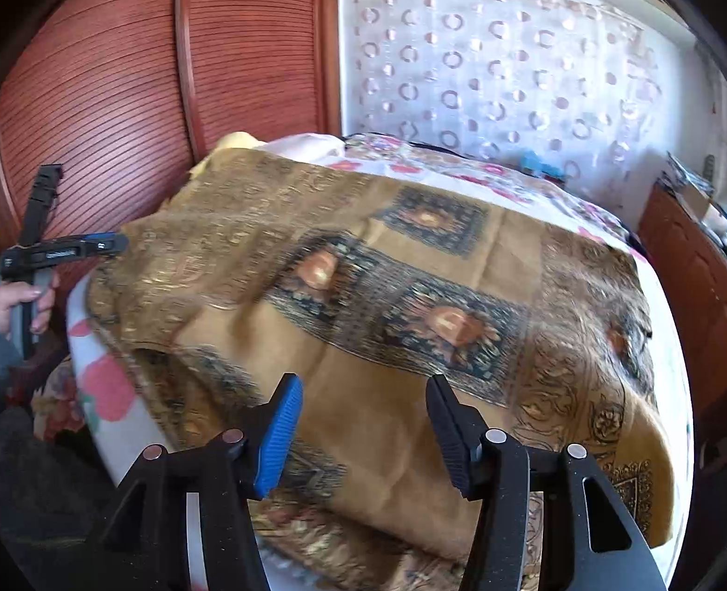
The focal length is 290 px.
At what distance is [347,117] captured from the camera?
2036 mm

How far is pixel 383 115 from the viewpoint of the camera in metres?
1.886

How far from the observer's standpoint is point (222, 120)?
805 millimetres

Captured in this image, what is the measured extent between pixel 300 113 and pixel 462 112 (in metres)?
1.159

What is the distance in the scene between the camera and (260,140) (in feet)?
3.298

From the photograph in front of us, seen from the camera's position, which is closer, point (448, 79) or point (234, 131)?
point (234, 131)

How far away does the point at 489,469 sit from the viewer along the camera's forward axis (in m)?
0.057

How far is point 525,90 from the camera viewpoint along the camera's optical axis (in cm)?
126.2

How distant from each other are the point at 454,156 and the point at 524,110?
2.511 feet

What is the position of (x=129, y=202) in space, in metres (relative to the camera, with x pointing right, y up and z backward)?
(-0.732, 0.301, -0.643)

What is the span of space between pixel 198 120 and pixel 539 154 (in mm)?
1916

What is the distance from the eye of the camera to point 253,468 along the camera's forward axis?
0.059 metres

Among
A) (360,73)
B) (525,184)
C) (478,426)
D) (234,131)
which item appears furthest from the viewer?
(360,73)

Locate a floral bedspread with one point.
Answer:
(106,383)

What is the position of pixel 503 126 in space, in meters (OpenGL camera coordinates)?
(0.928, 1.139, -1.514)

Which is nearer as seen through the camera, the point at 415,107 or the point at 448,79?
the point at 448,79

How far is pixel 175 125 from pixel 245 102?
0.300m

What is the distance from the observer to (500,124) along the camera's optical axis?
1513 mm
